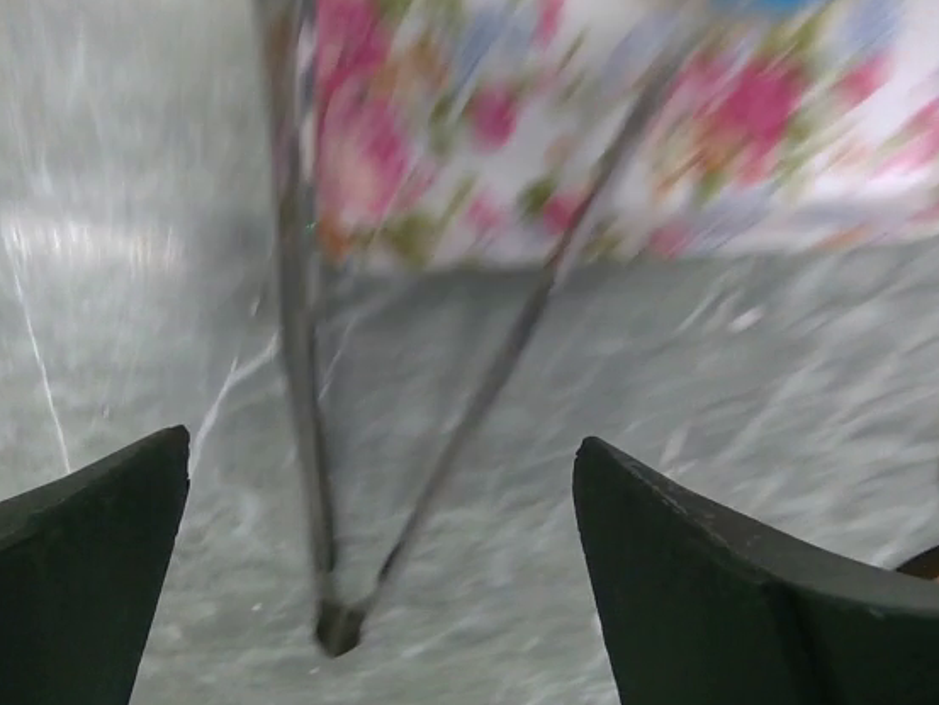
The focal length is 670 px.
Tell me how much farther the gripper must advance to line up with the floral tray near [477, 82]. I need it in cm. Number only.
=> 9.2
For the floral tray, what's the left/right correction for the gripper? I need it in cm. Number only. Positive means left.
=> -2.4
